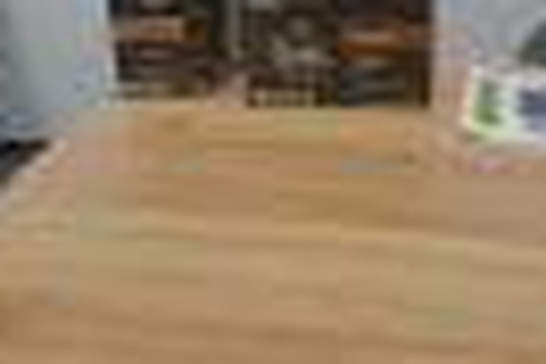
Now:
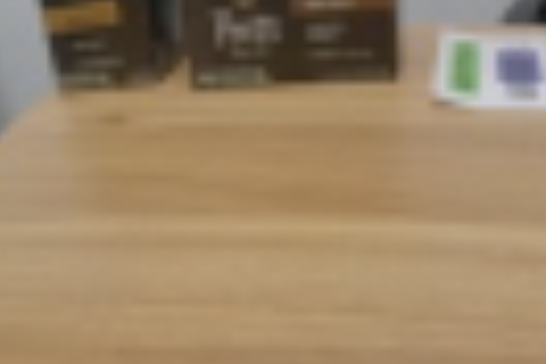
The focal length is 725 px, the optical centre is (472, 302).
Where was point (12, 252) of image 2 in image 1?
[89, 237]
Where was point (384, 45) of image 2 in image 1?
[420, 79]
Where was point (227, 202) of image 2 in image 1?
[282, 209]
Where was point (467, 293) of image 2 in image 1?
[483, 297]
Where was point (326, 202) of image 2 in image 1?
[367, 215]
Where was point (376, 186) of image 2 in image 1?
[409, 204]
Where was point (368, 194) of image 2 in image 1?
[402, 210]
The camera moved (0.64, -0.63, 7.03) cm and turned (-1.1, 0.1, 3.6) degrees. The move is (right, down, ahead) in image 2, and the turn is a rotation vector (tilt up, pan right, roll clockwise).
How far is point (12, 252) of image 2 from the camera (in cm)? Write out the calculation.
In image 1: (89, 237)
Lens distortion: too large to triangulate
Estimated depth ≈ 32.8 cm
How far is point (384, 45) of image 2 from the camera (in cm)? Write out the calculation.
In image 1: (420, 79)
Lens distortion: too large to triangulate
Estimated depth ≈ 45.8 cm
